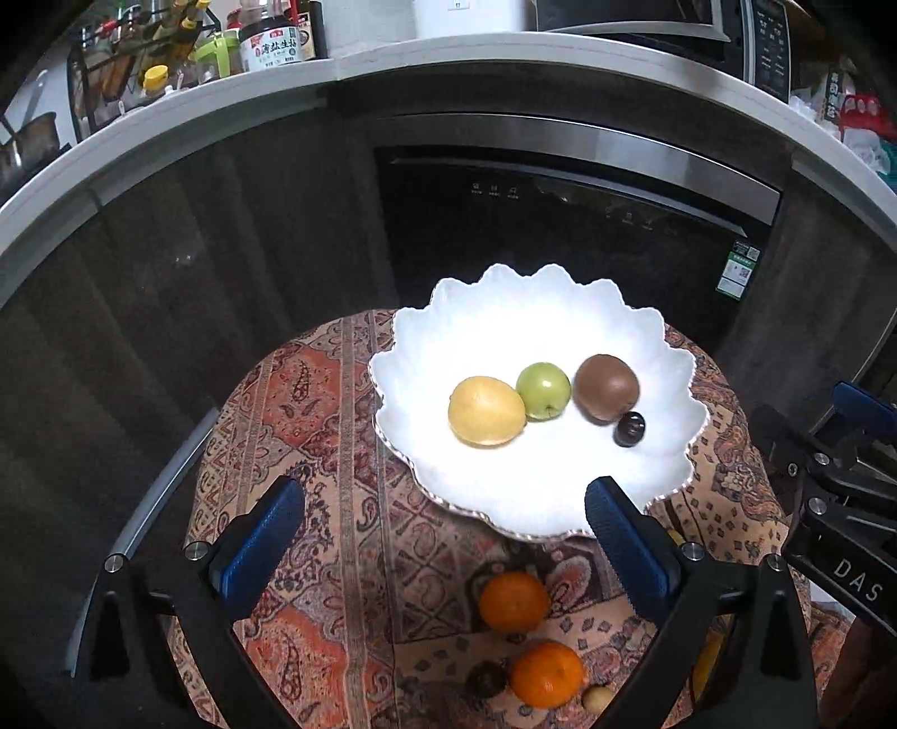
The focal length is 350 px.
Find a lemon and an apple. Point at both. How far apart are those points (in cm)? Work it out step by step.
Lemon: at (487, 411), depth ≈ 26.1 cm
Apple: at (543, 386), depth ≈ 28.0 cm
Difference across the image ≈ 5.3 cm
Depth difference = 28.0 - 26.1 = 1.9 cm
Total distance = sqrt(difference across the image^2 + depth difference^2) = sqrt(5.3^2 + 1.9^2) = 5.6 cm
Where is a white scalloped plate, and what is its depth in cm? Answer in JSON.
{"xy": [496, 325], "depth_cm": 35.8}
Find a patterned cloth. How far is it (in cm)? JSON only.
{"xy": [365, 628], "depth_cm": 19.9}
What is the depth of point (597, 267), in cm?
44.9
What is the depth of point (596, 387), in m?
0.28
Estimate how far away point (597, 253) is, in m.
0.43
